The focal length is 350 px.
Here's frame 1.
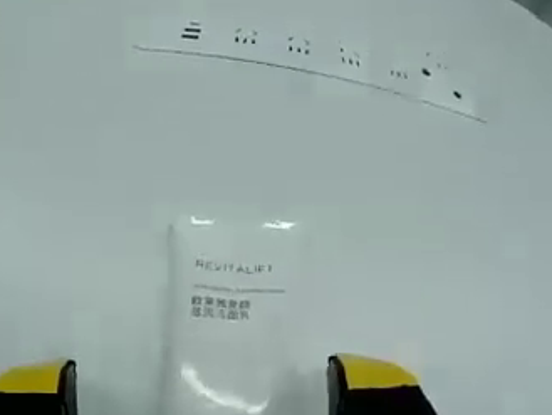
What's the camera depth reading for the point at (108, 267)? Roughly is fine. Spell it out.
Six inches
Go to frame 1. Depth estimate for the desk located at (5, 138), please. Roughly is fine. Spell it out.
Seven inches
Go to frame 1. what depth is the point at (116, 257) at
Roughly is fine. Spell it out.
Six inches
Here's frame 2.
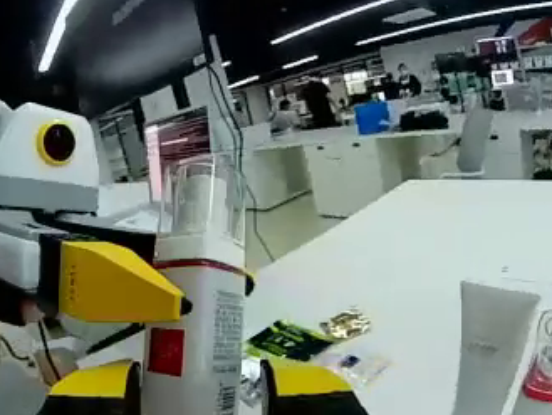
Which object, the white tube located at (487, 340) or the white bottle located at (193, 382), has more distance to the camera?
The white tube
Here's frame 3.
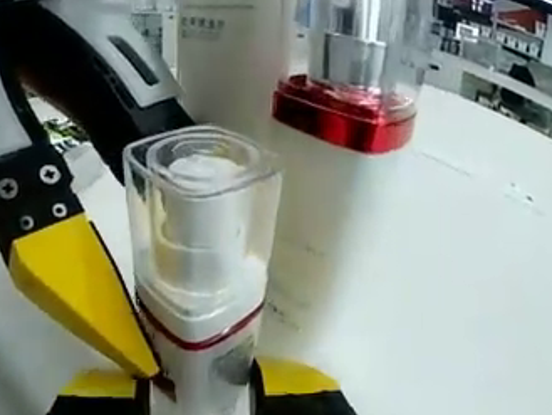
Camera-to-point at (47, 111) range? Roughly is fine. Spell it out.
Seventeen inches
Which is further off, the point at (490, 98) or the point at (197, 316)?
The point at (490, 98)
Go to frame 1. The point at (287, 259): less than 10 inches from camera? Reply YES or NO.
YES
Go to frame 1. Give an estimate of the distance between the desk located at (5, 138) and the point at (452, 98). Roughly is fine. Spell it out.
Thirteen inches
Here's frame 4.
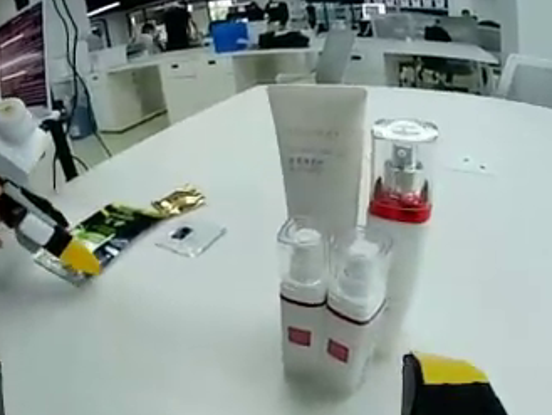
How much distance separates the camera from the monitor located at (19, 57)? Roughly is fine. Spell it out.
Twenty-two inches
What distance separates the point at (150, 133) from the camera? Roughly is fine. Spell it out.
One hundred thirty-two inches
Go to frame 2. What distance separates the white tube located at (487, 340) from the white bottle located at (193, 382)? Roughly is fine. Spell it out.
Eight inches
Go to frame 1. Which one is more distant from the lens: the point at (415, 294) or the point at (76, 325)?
The point at (415, 294)
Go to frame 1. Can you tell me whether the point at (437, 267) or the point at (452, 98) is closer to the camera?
The point at (437, 267)
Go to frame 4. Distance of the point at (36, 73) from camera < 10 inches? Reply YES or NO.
NO
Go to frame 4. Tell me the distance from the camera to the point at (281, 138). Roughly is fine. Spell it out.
Nine inches
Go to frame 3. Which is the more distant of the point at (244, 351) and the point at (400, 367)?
The point at (400, 367)
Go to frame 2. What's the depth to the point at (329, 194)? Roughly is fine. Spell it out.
One hundred twenty-seven inches
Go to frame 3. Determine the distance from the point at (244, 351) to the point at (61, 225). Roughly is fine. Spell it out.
Two inches
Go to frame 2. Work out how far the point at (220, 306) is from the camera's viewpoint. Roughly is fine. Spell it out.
Four inches
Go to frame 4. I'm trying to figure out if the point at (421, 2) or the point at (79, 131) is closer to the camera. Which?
The point at (79, 131)
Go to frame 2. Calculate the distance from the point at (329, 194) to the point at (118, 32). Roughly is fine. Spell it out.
One hundred six inches
